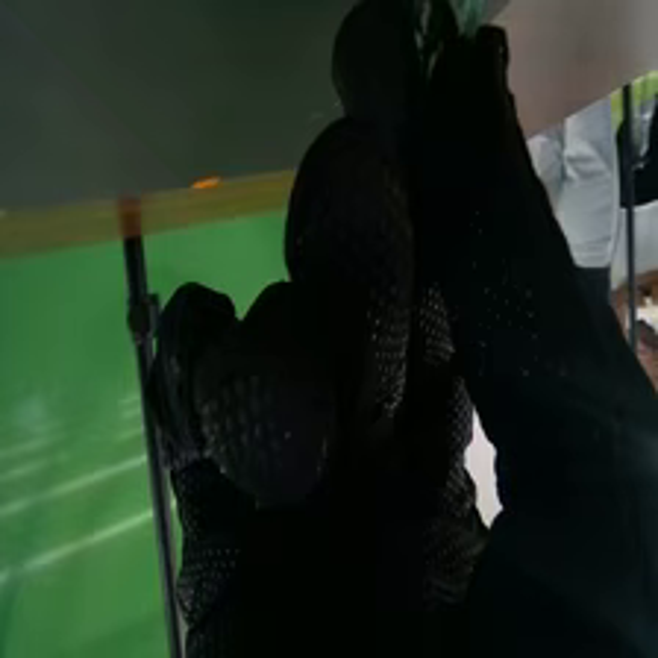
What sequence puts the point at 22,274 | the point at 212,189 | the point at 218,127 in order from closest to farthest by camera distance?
the point at 218,127, the point at 212,189, the point at 22,274

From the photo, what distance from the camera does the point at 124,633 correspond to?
43.79 inches

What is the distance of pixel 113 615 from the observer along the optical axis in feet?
3.610

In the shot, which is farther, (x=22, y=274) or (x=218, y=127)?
(x=22, y=274)

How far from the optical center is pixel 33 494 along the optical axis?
1.025 m

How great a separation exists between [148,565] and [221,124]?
1198 mm

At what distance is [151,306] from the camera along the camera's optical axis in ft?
1.296

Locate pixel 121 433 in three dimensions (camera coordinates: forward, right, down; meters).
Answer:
(1.111, -0.710, 0.203)

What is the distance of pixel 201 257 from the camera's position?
115.4 centimetres

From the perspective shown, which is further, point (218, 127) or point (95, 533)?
point (95, 533)

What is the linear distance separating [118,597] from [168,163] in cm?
119.4

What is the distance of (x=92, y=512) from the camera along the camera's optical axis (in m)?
1.080

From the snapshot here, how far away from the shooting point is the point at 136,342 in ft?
1.290

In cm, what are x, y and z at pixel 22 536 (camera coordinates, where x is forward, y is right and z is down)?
(101.7, -95.7, 36.4)

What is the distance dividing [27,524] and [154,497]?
0.976 meters

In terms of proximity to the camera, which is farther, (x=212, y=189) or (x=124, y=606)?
(x=124, y=606)

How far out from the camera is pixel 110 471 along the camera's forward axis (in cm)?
109.7

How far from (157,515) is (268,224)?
0.920 m

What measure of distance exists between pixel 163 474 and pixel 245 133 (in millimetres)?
293

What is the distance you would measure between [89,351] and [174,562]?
2.937 ft

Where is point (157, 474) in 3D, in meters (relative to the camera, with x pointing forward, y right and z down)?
(0.409, -0.217, 0.103)

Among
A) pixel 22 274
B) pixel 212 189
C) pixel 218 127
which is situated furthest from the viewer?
pixel 22 274

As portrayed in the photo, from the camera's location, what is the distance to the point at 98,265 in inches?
42.86
